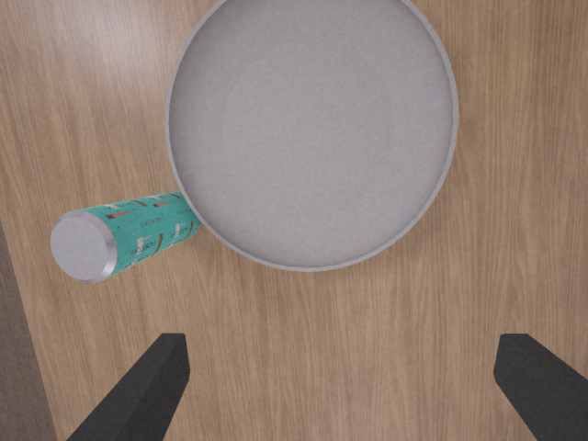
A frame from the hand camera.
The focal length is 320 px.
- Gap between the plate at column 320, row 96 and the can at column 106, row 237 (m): 0.004
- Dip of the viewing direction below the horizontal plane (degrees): 75
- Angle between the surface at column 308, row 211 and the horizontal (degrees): 0
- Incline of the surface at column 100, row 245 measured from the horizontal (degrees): 1
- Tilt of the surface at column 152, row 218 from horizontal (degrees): 90
